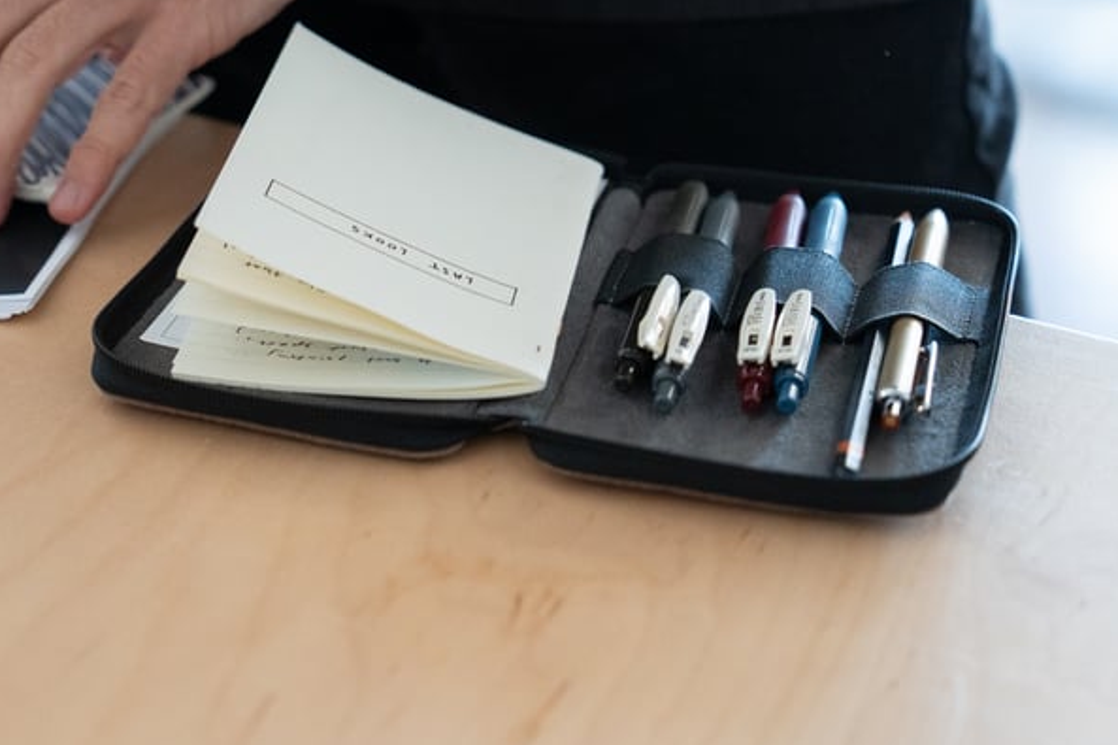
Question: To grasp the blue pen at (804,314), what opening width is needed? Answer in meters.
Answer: 0.010

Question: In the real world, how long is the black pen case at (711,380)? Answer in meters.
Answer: 0.312

